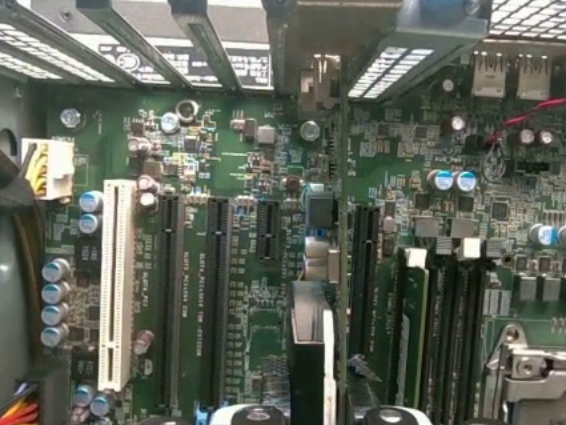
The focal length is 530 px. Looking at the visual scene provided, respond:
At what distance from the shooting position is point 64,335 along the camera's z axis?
0.726ft

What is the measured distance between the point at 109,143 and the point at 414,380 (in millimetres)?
163

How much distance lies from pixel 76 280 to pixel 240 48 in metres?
0.130

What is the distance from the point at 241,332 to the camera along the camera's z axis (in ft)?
0.740

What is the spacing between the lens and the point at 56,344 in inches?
8.61

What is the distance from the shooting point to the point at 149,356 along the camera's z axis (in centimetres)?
22.5

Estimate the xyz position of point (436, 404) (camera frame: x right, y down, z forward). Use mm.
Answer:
(66, 83, 225)

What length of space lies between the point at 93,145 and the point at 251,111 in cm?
6.7

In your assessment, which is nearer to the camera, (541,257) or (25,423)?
(25,423)

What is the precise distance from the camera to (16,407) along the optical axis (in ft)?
0.642

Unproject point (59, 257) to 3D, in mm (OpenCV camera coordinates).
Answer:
(-94, 19, 222)

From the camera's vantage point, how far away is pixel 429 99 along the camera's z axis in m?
0.218

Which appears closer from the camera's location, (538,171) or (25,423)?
(25,423)

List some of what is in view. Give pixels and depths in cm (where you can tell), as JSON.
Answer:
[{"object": "gpu", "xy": [314, 353]}, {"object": "upright memory sticks", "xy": [414, 327], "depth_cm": 21.2}, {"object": "green motherboard", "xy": [265, 191], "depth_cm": 22.2}]

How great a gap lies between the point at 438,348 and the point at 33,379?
16.6 centimetres

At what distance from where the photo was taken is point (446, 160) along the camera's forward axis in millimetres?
220

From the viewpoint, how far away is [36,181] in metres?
0.193
